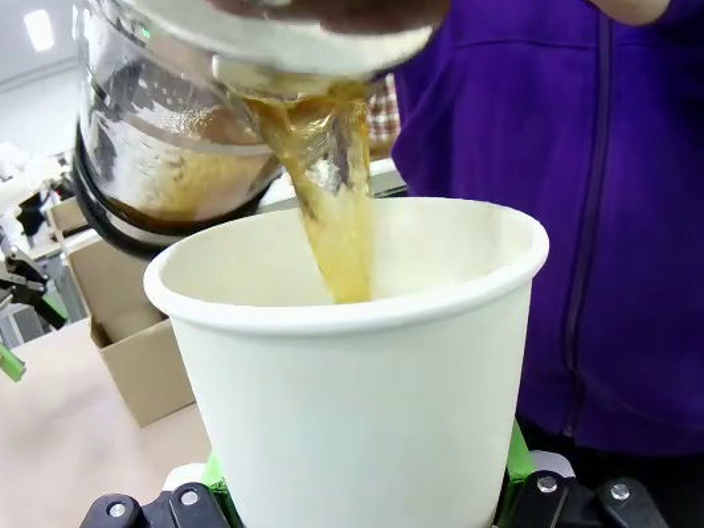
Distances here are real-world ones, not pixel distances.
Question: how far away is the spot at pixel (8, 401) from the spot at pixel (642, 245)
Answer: Approx. 71 cm

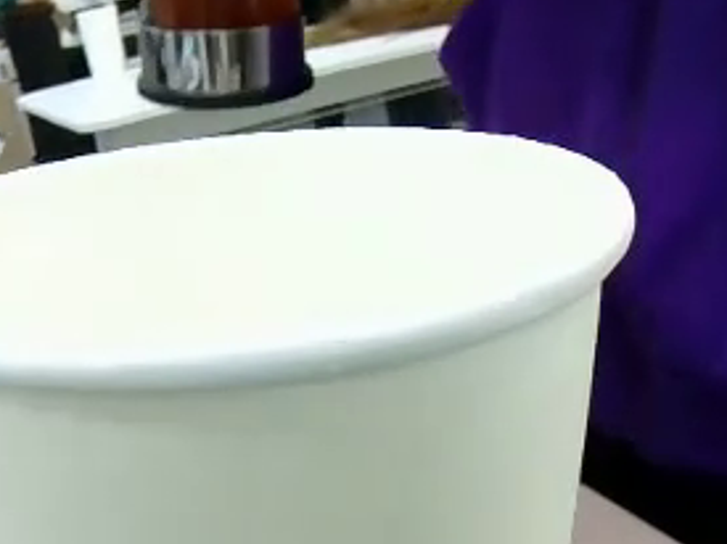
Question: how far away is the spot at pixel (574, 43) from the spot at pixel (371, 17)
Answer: Approx. 176 cm

